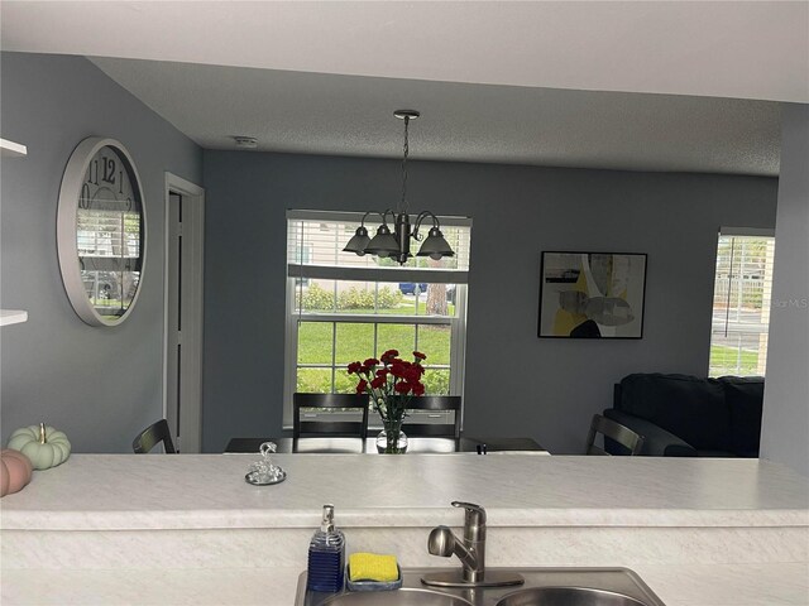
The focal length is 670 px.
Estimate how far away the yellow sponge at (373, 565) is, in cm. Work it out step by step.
Endpoints: (348, 566), (399, 567)
Actual size ≈ 11.4 cm
Size in the image = sqrt((399 - 348)^2 + (567 - 566)^2) = 51 px
Distance from the camera = focal length * actual size / size in the image = 670 * 11.4 / 51 = 149.8 cm
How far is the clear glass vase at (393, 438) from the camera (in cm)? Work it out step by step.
Endpoints: (393, 420), (393, 453)
Actual size ≈ 15.5 cm
Size in the image = 453 - 420 = 33 px
Distance from the camera = focal length * actual size / size in the image = 670 * 15.5 / 33 = 314.7 cm
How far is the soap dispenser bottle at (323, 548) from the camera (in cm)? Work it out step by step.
Endpoints: (328, 504), (325, 593)
Actual size ≈ 19.5 cm
Size in the image = sqrt((328 - 325)^2 + (593 - 504)^2) = 89 px
Distance from the camera = focal length * actual size / size in the image = 670 * 19.5 / 89 = 146.8 cm
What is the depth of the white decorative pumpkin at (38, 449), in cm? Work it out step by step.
Endpoints: (7, 446), (71, 446)
Actual size ≈ 16.6 cm
Size in the image = 71 - 7 = 64 px
Distance from the camera = focal length * actual size / size in the image = 670 * 16.6 / 64 = 173.8 cm
